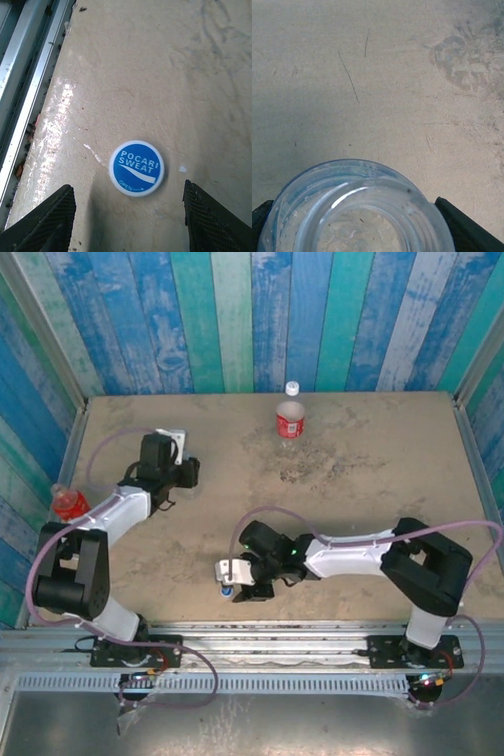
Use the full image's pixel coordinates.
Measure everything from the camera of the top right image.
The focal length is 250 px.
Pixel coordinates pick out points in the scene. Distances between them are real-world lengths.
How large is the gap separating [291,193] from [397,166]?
0.149 meters

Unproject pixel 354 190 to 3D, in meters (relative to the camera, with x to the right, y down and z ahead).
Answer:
(-0.007, 0.020, 0.077)

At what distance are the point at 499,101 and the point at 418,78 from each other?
0.291 ft

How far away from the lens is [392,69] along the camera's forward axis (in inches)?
10.32

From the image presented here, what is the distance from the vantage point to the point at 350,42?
0.268 metres

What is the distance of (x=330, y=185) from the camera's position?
3.08 inches

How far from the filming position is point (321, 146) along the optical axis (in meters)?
0.214

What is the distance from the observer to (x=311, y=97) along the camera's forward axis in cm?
23.2

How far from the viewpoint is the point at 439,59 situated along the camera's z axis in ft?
0.915

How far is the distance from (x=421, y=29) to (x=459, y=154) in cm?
15.4

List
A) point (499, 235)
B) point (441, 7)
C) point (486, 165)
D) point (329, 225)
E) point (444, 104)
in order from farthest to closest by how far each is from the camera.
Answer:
point (441, 7) > point (444, 104) > point (486, 165) > point (499, 235) > point (329, 225)

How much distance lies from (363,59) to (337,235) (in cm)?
21.4

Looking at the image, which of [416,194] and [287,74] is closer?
[416,194]

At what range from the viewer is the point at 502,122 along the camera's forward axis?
259 millimetres

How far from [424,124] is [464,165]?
5.1cm

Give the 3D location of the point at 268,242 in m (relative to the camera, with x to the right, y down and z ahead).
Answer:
(-0.033, 0.035, 0.069)

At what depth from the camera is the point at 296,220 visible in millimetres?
72

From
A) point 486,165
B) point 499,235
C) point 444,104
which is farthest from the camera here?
point 444,104

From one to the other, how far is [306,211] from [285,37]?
0.764 ft

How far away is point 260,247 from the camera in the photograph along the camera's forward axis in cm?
6.9

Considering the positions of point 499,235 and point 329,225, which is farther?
point 499,235

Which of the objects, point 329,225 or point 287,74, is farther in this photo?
point 287,74

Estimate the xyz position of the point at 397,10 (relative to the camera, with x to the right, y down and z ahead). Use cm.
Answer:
(2.3, -14.0, 30.0)
